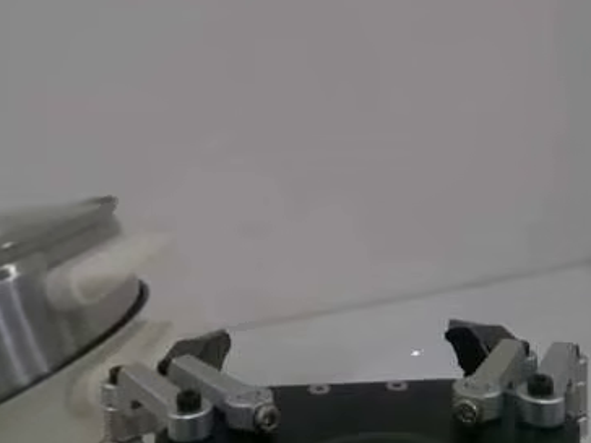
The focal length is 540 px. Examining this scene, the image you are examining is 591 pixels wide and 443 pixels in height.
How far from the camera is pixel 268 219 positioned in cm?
65.3

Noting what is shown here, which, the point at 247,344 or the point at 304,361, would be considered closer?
the point at 304,361

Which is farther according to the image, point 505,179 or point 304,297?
point 304,297

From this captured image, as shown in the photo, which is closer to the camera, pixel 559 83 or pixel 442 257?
pixel 559 83

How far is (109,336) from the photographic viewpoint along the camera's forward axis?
34.0 cm

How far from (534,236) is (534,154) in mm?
96

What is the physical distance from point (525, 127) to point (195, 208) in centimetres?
39.4

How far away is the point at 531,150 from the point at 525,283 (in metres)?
0.154

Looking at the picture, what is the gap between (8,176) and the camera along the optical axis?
0.686 meters

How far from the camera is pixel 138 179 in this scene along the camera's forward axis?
0.662m

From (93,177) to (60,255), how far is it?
0.375m

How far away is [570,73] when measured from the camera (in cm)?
55.3

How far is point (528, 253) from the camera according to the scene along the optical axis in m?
0.621

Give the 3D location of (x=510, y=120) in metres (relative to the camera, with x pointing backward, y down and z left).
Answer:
(-0.577, -0.110, -0.236)

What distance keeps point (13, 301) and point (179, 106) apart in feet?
1.247

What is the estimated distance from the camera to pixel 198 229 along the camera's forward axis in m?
0.670

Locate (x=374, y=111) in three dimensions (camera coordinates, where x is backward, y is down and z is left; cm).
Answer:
(-59.6, -12.4, -8.8)

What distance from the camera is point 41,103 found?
0.650 m

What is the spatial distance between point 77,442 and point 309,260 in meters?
0.387

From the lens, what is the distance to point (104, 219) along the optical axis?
375 mm

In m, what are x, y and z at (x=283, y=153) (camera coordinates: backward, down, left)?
(-0.626, -0.080, 0.014)
